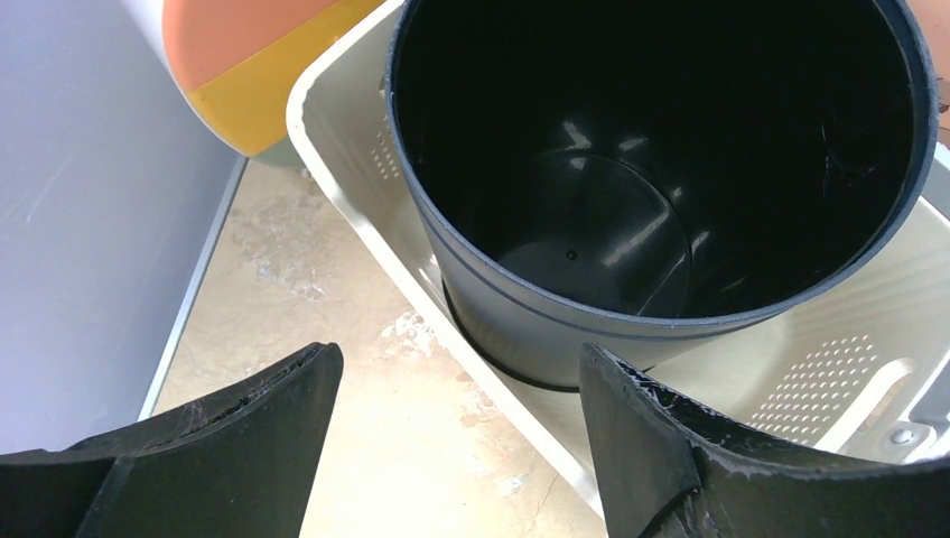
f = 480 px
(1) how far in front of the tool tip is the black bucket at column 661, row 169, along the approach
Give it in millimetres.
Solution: 267
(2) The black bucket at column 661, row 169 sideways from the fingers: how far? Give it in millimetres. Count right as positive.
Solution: 165
